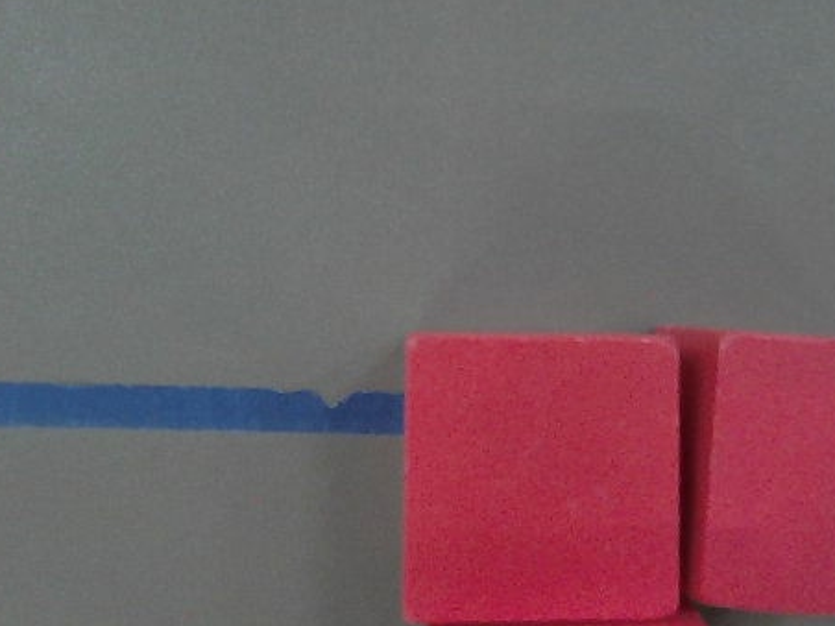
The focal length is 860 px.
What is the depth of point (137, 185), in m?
0.201
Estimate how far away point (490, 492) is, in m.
0.156
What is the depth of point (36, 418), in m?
0.196
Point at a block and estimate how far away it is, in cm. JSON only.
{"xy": [542, 436], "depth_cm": 15.8}
